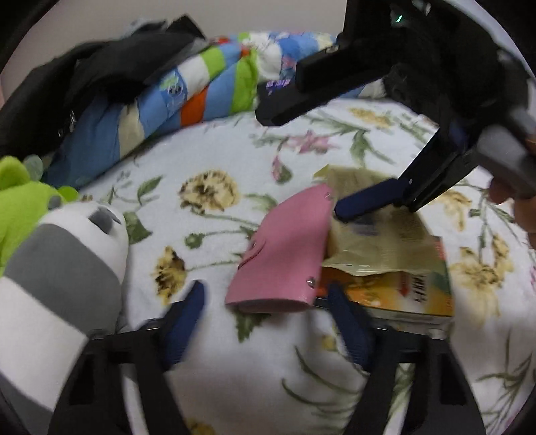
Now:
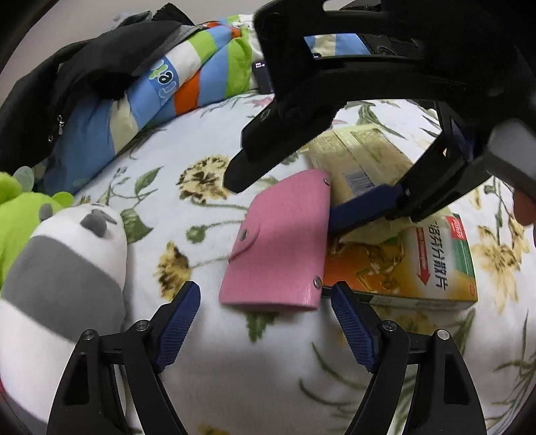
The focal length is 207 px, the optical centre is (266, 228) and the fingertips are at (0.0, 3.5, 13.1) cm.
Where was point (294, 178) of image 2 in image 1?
[300, 194]
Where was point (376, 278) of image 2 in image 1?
[359, 290]
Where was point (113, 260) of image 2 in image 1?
[116, 257]
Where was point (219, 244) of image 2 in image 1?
[215, 251]
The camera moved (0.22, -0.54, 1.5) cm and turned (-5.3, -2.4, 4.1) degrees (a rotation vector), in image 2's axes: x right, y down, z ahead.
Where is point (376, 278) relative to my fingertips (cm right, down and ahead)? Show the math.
Match in image 1: (359, 290)
Lens distortion: large, but it has little effect on this depth
Corrected for the turn = (359, 290) rotated by (5.3, 2.4, -4.1) degrees = (371, 264)
Parallax in y = 264 − 278 = -14 px
Pixels from centre = 264 − 228 = 36 px
Depth = (focal length × move down − pixels from centre × move ahead) ÷ parallax = (207 × (-0.54) − 36 × 1.5) ÷ (-14) = (-111.78 − 54) ÷ (-14) = -165.78 ÷ (-14) = 11.8 cm
Right of the camera ≈ 7.1 cm
Down from the camera ≈ 3.3 cm
Offset = (right, down, depth) − fingertips = (7.1, 3.3, 11.8) − (0.0, 3.5, 13.1) = (7.1, -0.2, -1.3) cm
Between the fingers? no
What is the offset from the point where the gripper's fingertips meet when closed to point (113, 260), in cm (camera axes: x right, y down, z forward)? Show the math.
Match in image 1: (116, 257)
Lens distortion: too large to triangulate
Depth by eye ≈ 12.2 cm
Right of the camera ≈ -11.4 cm
Down from the camera ≈ 2.4 cm
Offset = (right, down, depth) − fingertips = (-11.4, 2.4, 12.2) − (0.0, 3.5, 13.1) = (-11.4, -1.1, -0.9) cm
Between the fingers? no
